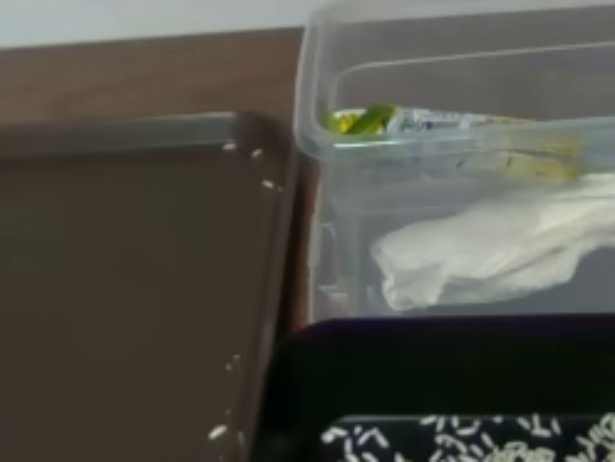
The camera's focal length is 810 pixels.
The camera is separated from pixel (6, 145) by 0.49 meters.
From the viewpoint of this photo, pixel (154, 3) is 0.61 meters away.
Seen from the camera, pixel (517, 267) lies at a depth of 0.31 meters.
Between pixel (271, 70) and pixel (293, 388), the object deeper in the scene is pixel (271, 70).
The image puts pixel (507, 418) at a depth of 0.30 meters.
The scene depth at pixel (579, 45) is 0.37 meters.
